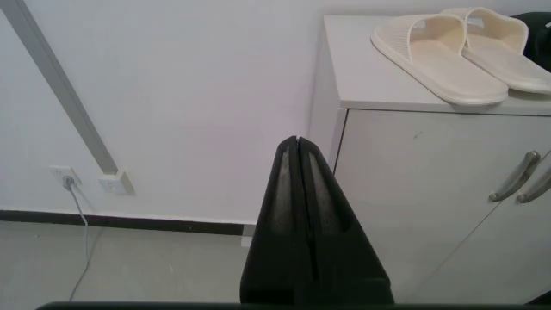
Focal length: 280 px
- What's the spatial distance between the point at (47, 240) and the spot at (455, 52)? Report lengths in mm.
- about 1028 millimetres
- At what distance from the camera does the spot at (455, 52) appear? Report lengths in mm.
- about 276 millimetres
- What's the distance from my viewpoint to the cabinet at (430, 172)? Report lengths in mm.
- about 292 millimetres
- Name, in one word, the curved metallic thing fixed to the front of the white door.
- Handle
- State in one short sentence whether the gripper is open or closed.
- The gripper is closed, with its black fingers together.
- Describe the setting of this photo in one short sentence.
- It is an indoor room with a white wall and a pale, shiny floor.
- Taking depth into account, what's the distance between the point at (468, 93) and the cabinet at (430, 172)? Report lengths in mm.
- about 96 millimetres
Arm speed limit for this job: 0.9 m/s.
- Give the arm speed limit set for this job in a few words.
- 0.9 m/s
